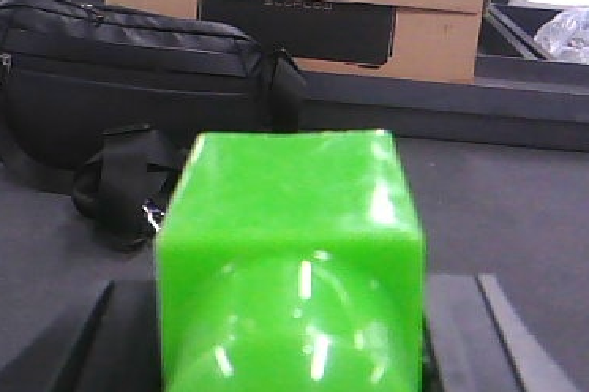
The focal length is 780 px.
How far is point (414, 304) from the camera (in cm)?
8.9
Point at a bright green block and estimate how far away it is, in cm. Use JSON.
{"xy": [292, 242], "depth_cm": 8.7}
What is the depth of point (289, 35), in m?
0.929
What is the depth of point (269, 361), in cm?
7.8
